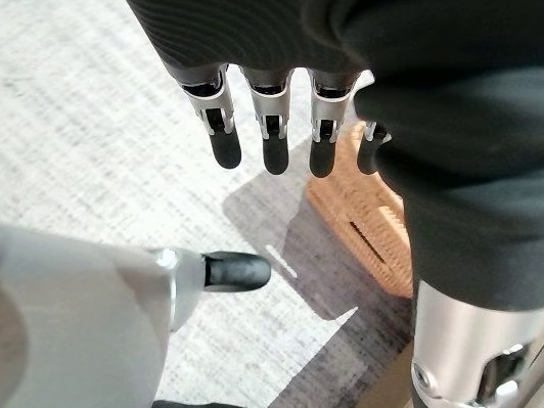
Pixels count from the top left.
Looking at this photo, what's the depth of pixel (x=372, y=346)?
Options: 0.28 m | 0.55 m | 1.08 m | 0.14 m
0.55 m
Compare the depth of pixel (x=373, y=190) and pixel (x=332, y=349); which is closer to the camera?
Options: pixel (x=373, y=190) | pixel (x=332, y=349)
pixel (x=373, y=190)
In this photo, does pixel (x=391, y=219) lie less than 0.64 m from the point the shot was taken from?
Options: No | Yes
Yes
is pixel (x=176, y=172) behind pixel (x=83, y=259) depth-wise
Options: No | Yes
Yes
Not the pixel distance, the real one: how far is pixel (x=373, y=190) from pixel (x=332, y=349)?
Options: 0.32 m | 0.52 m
0.32 m
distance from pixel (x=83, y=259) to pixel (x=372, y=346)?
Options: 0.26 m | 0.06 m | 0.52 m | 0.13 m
0.52 m
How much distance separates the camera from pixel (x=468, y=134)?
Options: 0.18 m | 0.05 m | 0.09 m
0.05 m
